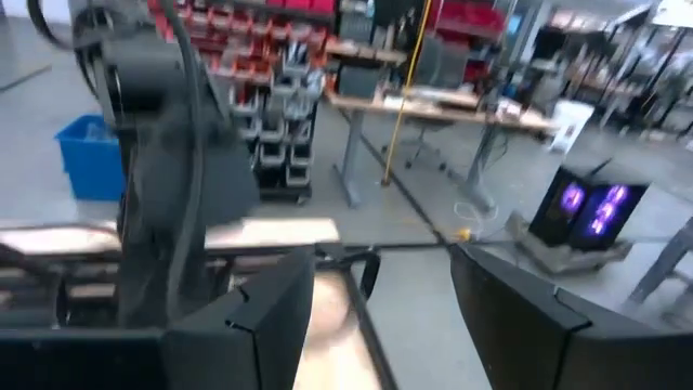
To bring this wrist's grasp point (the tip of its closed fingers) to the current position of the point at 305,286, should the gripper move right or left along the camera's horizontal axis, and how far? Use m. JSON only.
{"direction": "left", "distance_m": 0.021}

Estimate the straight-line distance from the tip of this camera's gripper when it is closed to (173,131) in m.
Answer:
0.168

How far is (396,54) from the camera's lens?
453.0 cm

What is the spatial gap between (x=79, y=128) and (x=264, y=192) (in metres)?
1.182

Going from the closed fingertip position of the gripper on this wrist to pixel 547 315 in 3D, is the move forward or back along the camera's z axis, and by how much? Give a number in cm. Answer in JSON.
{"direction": "back", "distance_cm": 4.7}

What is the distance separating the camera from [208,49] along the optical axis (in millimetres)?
1967

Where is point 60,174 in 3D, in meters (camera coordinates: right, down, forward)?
(-1.849, -0.145, 2.228)

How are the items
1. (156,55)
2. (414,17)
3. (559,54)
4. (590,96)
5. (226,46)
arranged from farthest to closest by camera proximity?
(590,96) > (559,54) > (414,17) > (226,46) > (156,55)

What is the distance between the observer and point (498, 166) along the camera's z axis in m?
3.893

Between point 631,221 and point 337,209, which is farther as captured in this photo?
point 631,221

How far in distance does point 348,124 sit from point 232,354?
4.301 meters

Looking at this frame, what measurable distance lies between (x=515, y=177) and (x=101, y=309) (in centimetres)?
383.6

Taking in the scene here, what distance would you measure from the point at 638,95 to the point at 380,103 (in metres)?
5.542

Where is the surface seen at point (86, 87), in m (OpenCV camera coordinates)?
(-2.718, -1.144, 3.600)

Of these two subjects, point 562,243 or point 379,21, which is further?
point 379,21

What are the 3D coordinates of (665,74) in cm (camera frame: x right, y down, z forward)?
(486.4, -188.8, 532.2)

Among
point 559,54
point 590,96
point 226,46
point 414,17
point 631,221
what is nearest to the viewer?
point 226,46

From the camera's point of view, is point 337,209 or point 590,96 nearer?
point 337,209

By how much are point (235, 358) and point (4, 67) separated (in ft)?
17.216

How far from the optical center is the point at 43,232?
0.676 meters

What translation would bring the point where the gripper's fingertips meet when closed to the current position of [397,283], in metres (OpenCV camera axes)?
(0.273, 0.467, 1.876)

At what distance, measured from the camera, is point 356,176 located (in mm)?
3090

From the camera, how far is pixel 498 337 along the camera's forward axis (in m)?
0.079

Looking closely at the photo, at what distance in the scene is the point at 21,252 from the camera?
1.805ft

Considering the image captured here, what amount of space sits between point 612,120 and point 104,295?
23.623 ft

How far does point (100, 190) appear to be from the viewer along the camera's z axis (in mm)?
2088

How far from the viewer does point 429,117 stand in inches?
93.36
